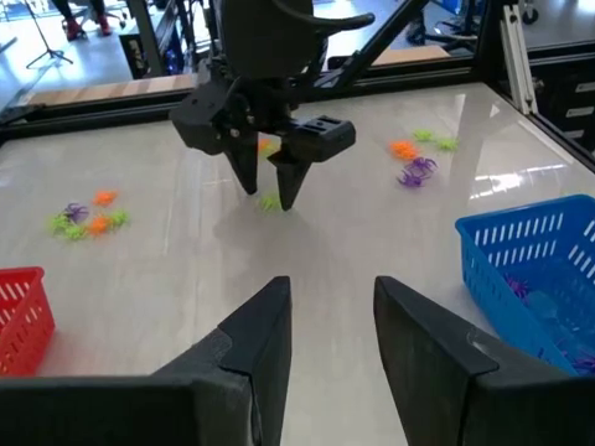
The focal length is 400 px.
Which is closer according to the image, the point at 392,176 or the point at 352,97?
the point at 392,176

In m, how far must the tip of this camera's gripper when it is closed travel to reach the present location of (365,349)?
0.205

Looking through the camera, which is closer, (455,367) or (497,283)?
(455,367)

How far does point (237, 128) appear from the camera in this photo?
334 millimetres

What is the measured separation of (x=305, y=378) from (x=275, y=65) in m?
0.219

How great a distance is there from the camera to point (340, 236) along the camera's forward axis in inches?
14.95

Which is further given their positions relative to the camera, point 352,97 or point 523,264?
point 352,97

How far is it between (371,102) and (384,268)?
320 mm

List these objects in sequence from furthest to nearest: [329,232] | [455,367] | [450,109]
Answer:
[450,109] > [329,232] > [455,367]

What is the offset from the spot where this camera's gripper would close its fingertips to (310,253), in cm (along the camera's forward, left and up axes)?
(25.6, -0.2, -0.8)

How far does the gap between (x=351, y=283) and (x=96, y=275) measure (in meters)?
0.230

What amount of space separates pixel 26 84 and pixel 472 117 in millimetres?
3298

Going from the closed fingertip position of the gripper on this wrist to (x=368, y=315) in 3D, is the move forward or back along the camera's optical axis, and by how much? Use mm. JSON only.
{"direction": "forward", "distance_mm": 205}

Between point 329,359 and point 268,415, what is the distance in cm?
23.0

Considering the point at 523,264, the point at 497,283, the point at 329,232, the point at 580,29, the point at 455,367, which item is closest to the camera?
the point at 455,367

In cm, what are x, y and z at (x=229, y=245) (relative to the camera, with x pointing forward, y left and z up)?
(38.0, 6.4, -2.2)

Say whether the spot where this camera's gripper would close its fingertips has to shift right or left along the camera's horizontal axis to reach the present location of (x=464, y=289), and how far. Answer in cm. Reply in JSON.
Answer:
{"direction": "right", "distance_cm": 12.7}

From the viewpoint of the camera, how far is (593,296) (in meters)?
0.298

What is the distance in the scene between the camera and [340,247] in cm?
36.8

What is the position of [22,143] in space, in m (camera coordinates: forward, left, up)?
(0.566, 0.392, 0.114)

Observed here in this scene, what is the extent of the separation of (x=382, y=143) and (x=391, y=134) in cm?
2.4

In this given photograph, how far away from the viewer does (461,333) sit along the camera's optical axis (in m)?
0.072

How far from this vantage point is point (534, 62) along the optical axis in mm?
602

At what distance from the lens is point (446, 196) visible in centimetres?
41.2

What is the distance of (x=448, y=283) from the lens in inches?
13.18

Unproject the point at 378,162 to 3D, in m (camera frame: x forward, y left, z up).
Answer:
(0.467, -0.094, 0.070)

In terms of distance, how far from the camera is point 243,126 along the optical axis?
33.6 cm
